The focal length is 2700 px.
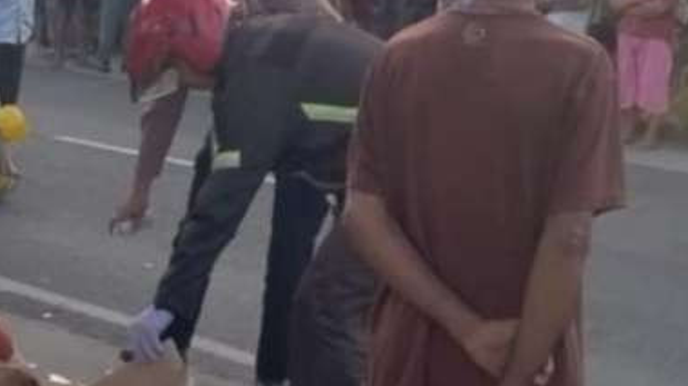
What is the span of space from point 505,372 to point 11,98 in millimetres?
10386

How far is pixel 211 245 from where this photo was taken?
6935 mm

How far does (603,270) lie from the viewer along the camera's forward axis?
1204 cm

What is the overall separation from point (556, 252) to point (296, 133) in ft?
8.52

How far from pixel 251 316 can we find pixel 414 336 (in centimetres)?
572

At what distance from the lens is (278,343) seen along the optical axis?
26.6 feet

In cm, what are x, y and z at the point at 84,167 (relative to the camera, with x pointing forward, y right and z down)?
(1521, -147, -14)

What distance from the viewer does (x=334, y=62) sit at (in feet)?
22.8

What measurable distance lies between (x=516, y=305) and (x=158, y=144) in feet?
10.4

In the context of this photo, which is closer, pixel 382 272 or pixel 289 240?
pixel 382 272

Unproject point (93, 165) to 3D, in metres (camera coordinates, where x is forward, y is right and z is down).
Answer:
(15.34, -1.43, -0.16)

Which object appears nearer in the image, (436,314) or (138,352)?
(436,314)

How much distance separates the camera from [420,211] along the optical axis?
4.55m

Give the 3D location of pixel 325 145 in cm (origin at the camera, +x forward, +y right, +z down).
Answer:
(706, -5, -12)

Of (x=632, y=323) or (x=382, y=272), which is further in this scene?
(x=632, y=323)

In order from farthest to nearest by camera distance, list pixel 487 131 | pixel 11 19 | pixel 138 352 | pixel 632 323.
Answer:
pixel 11 19, pixel 632 323, pixel 138 352, pixel 487 131

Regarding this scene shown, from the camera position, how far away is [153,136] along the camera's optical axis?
7.53 m

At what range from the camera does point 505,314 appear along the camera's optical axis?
14.8 ft

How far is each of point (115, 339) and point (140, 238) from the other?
2.53 metres

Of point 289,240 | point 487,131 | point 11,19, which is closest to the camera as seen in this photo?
point 487,131

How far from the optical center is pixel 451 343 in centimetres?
452

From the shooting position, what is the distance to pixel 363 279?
274 inches

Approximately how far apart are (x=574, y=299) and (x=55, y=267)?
7126 mm
